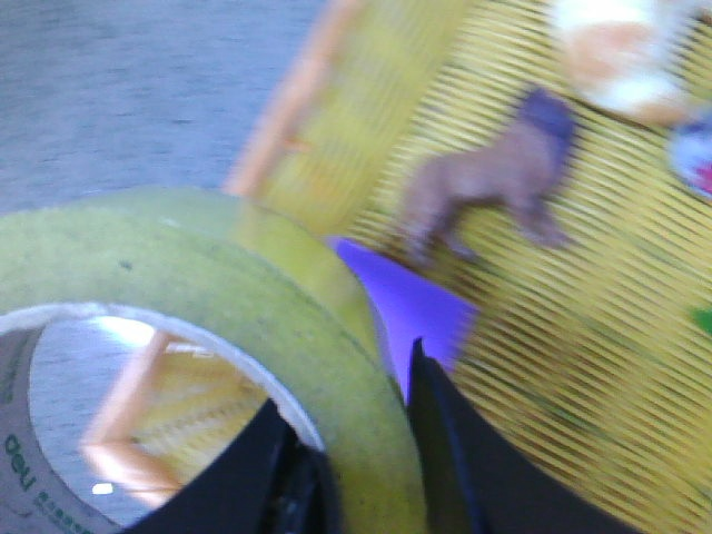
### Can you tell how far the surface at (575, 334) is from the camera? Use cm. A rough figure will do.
Around 28 cm

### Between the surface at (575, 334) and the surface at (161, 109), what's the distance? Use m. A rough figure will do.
Around 0.25 m

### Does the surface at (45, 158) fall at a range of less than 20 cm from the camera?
No

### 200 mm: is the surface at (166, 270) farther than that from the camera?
No

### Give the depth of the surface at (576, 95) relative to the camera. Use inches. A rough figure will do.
Around 11 in

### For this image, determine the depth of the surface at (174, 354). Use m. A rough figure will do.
Around 0.21 m

